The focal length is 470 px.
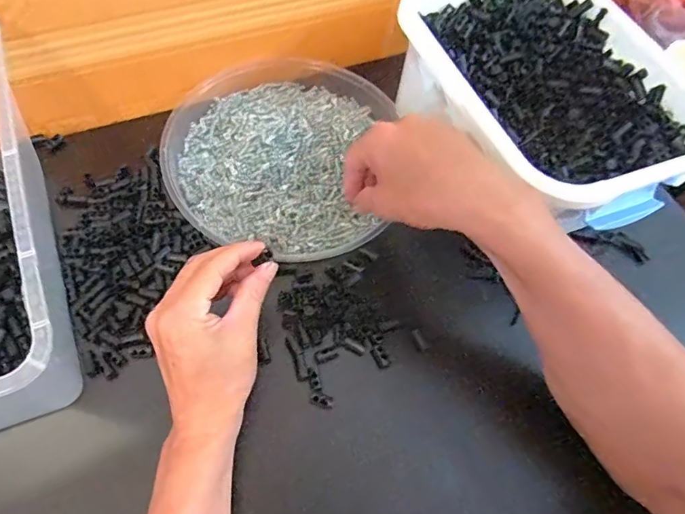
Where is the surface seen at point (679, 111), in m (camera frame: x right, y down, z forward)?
(0.274, -0.119, 0.427)

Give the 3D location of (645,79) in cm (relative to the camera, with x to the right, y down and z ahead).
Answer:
(25.6, -15.2, 44.1)

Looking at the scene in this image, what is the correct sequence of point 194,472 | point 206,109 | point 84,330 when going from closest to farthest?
1. point 194,472
2. point 84,330
3. point 206,109

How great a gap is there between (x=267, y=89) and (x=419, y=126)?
22.4 cm

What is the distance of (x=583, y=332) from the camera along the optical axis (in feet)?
1.02

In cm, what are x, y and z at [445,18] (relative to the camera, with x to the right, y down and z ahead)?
(9.5, -22.4, 46.2)

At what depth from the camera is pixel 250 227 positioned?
41.5 centimetres

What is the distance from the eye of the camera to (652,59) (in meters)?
0.44

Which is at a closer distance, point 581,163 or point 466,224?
point 466,224

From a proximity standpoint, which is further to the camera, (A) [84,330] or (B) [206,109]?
(B) [206,109]

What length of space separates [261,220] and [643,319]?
0.29 meters

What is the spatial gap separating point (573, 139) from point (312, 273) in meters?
0.25

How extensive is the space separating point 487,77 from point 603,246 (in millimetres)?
201

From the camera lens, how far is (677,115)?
0.43m

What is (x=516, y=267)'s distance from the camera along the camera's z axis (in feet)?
1.05

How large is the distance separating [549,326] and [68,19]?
0.44 metres

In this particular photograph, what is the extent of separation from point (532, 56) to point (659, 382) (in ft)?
1.02

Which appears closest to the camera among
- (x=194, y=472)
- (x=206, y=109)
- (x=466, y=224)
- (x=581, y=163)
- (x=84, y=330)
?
(x=194, y=472)

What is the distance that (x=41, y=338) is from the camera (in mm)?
225

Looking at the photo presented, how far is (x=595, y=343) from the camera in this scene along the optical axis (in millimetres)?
309

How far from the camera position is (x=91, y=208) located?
0.42 meters

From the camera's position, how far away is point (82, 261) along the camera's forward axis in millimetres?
386

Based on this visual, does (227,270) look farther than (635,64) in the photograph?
No
